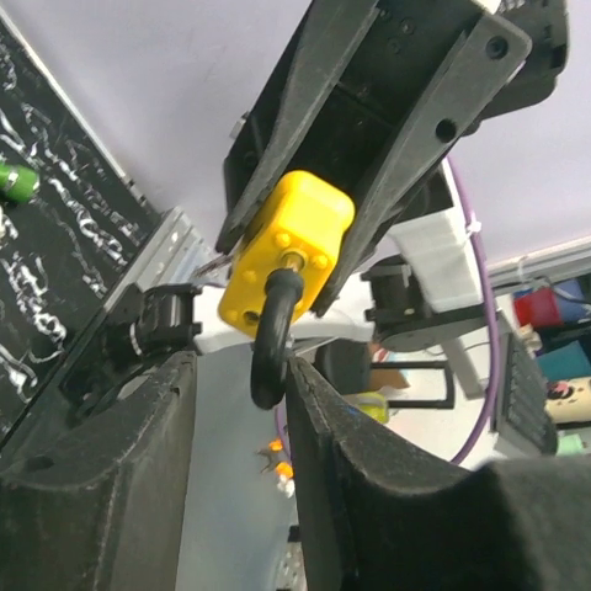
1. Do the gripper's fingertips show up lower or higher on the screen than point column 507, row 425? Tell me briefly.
In the 2D image, the gripper's fingertips appear higher than point column 507, row 425.
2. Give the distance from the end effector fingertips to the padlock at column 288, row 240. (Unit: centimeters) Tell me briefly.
About 4.0 cm from the padlock at column 288, row 240.
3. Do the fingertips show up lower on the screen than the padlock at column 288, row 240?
Yes.
